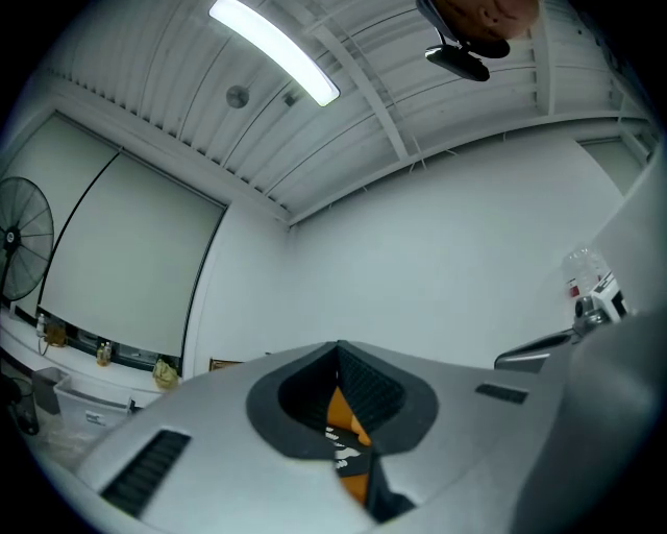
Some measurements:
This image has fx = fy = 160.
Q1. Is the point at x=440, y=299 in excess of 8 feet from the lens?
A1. no

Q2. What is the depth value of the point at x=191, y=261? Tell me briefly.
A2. The distance from the camera to the point at x=191, y=261 is 4.7 feet.

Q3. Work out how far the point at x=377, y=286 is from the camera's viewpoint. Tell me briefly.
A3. The camera sees the point at x=377, y=286 at a depth of 4.4 feet.

